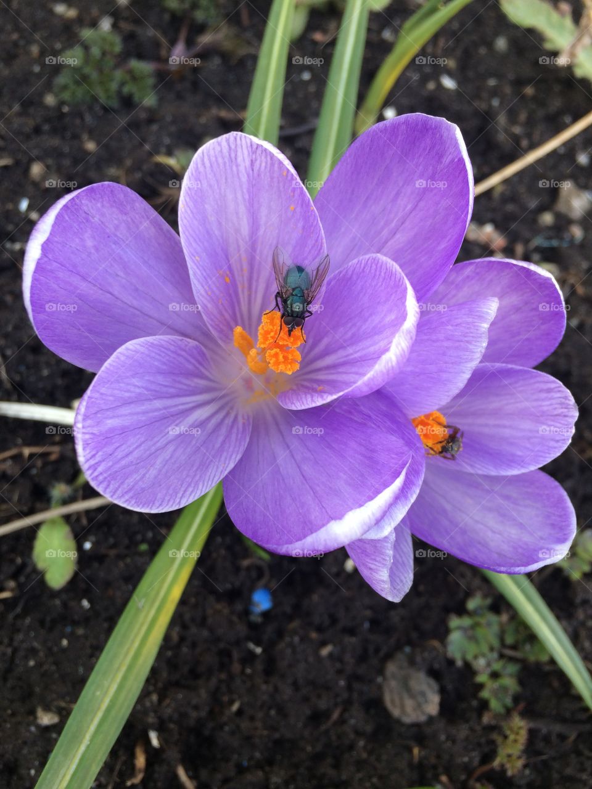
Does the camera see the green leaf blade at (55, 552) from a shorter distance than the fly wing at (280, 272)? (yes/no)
no
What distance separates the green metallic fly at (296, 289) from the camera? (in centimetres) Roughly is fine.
12
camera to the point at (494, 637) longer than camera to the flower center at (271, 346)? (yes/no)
yes
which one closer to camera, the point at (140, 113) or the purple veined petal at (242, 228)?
purple veined petal at (242, 228)
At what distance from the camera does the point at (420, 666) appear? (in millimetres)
174
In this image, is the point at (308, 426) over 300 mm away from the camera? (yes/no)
no
